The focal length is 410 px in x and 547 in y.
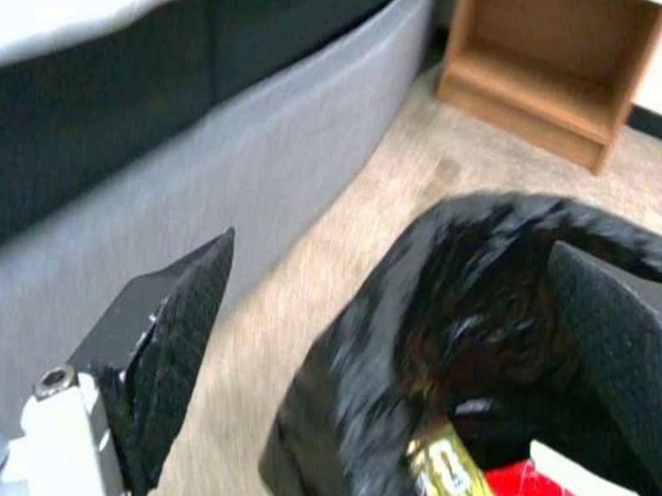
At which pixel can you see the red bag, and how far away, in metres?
(550, 495), 0.275 metres

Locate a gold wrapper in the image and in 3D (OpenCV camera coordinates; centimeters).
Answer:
[449,475], at (8.7, 12.4, 29.1)

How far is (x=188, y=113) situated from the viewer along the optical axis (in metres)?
0.405

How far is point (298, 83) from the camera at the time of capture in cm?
53.2

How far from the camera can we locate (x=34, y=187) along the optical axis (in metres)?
0.295

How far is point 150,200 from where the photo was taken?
1.205ft

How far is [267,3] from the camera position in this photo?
0.460 m

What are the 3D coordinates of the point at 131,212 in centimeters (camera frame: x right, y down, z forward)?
(-16.6, -2.2, 35.4)

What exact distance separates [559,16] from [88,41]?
1.147 m

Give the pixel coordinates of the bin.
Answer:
[462,324]

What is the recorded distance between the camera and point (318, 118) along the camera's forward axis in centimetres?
56.9

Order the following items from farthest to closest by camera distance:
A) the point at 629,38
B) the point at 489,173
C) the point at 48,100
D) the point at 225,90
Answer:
the point at 629,38
the point at 489,173
the point at 225,90
the point at 48,100

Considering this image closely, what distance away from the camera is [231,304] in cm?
52.9

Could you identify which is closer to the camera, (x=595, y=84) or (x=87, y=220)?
(x=87, y=220)

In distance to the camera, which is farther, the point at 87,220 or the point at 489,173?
the point at 489,173

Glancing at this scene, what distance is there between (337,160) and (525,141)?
1.757ft

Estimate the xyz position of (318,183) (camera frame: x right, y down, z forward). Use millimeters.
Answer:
(-18, -73, 628)

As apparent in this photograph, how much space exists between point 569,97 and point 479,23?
0.330 m

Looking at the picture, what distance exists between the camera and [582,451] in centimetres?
28.2

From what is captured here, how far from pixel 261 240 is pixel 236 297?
0.206 ft
